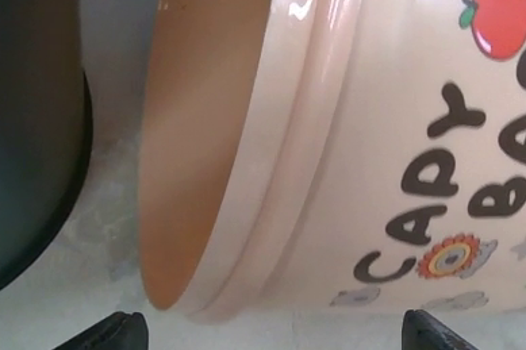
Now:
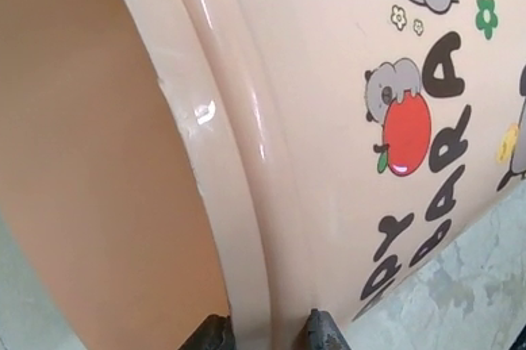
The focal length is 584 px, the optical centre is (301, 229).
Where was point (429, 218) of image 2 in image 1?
moved
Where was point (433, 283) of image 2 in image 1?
out of view
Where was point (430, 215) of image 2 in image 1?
moved
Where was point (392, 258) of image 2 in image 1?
moved
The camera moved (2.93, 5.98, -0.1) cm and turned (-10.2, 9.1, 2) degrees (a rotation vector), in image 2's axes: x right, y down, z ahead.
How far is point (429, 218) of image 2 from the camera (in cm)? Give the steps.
In image 1: it moved, so can't triangulate
Estimated depth ≈ 17.2 cm
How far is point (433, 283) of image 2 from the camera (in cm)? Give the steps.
In image 1: out of view, so can't triangulate
Estimated depth ≈ 43.6 cm
